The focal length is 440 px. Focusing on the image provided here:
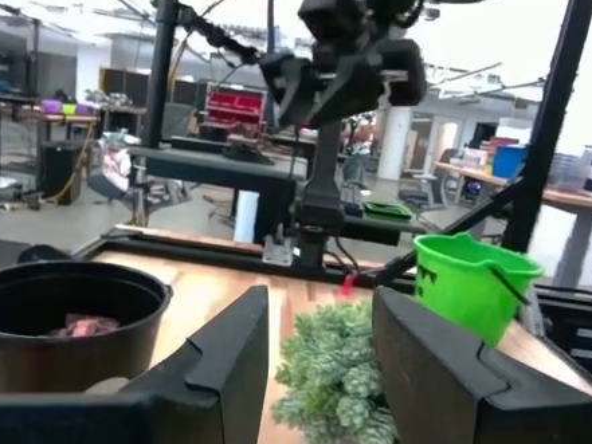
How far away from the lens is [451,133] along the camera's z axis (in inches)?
184.30

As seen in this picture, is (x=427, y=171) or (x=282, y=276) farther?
(x=427, y=171)

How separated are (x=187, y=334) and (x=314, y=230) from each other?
32.5 cm

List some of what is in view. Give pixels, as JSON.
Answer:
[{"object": "black bucket", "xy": [65, 325]}]

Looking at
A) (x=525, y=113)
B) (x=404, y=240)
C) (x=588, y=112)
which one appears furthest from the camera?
(x=525, y=113)

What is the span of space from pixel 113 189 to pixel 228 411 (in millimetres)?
3334

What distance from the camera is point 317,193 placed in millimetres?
756

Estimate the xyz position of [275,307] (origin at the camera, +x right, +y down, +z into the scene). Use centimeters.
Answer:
(-3.0, 12.7, 63.8)

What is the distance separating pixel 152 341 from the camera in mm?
323

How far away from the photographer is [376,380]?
0.926 feet

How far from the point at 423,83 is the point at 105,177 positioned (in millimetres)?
3158

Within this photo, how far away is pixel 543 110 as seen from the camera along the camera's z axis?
0.751 m

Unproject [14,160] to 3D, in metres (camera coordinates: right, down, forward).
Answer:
(-3.271, -0.715, 4.923)

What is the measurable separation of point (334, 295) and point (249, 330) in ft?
2.160

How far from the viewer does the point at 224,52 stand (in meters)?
1.338

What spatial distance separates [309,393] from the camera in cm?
28.3

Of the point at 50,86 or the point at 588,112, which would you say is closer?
the point at 588,112

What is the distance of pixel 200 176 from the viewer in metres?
1.131
